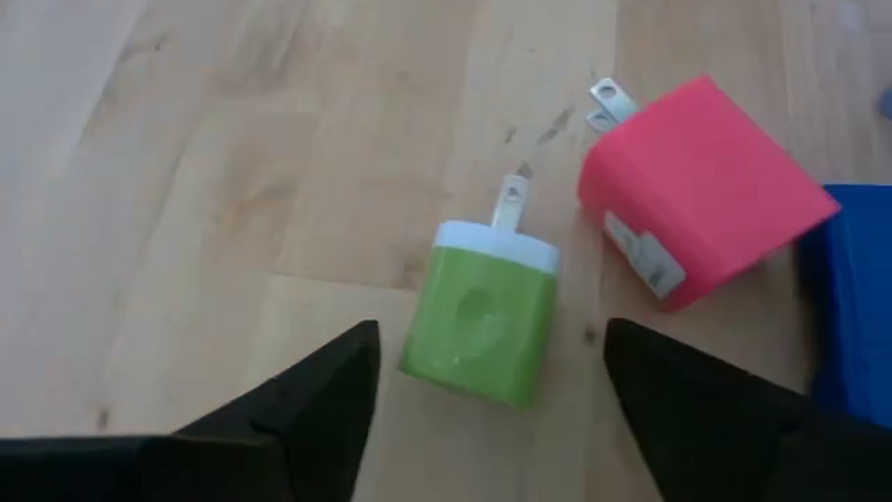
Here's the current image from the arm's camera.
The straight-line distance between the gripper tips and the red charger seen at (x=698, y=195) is 5.4 cm.
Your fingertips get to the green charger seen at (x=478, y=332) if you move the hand 0.4 cm left, 1.1 cm up and 1.8 cm back.
